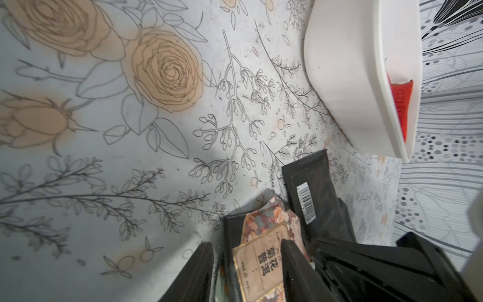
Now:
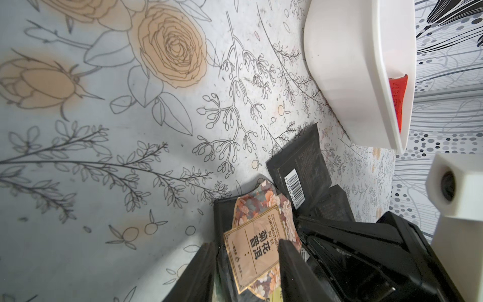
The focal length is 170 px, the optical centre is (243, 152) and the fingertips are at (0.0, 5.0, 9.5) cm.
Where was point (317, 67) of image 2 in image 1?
[317, 79]
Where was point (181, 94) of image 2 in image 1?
[177, 118]
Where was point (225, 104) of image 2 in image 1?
[222, 123]
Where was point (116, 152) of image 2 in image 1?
[110, 182]
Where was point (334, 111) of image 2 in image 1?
[336, 120]
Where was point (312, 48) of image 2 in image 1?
[313, 60]
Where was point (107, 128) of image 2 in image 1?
[100, 159]
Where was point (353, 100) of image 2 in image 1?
[356, 111]
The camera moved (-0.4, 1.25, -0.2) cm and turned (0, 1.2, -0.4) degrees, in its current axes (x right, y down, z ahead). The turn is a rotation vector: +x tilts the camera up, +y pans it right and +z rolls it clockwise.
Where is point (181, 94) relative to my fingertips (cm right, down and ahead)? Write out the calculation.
Same point in image 1: (177, 118)
Lens distortion: small
With the camera's turn undone = (177, 118) rotated by (0, -1.2, 0.4) degrees = (173, 117)
Shift in y = 117 − 94 = 23 px
Pixels from centre = 117 − 152 = -35 px
Depth = (focal length × move down − pixels from centre × move ahead) / shift = (170 × 1.25 − (-35) × (-0.2)) / 23 = (212.5 − 7) / 23 = 205.5 / 23 = 8.9 cm
Right of the camera ≈ -3.3 cm
Down from the camera ≈ -2.8 cm
Offset = (right, down, depth) − fingertips = (-3.3, -2.8, 8.9) − (0.0, 5.0, 9.5) = (-3.3, -7.8, -0.6) cm
Between the fingers? no
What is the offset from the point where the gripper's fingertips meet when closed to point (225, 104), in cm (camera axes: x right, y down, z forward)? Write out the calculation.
Same point in image 1: (222, 123)
Lens distortion: small
With the camera's turn undone = (222, 123) rotated by (0, -1.2, 0.4) degrees = (219, 123)
Shift in y = 123 − 104 = 19 px
Pixels from centre = 123 − 152 = -29 px
Depth = (focal length × move down − pixels from centre × move ahead) / shift = (170 × 1.25 − (-29) × (-0.2)) / 19 = (212.5 − 5.8) / 19 = 206.7 / 19 = 10.9 cm
Right of the camera ≈ -1.2 cm
Down from the camera ≈ -2.8 cm
Offset = (right, down, depth) − fingertips = (-1.2, -2.8, 10.9) − (0.0, 5.0, 9.5) = (-1.2, -7.8, 1.4) cm
Between the fingers? no
